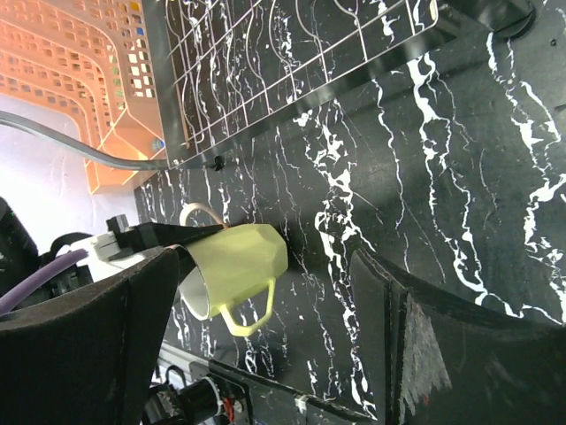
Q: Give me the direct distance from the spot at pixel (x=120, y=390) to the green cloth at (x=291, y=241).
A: I'd need a view that shows the green cloth, and this one doesn't.
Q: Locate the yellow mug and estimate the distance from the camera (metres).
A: (x=235, y=262), 0.347 m
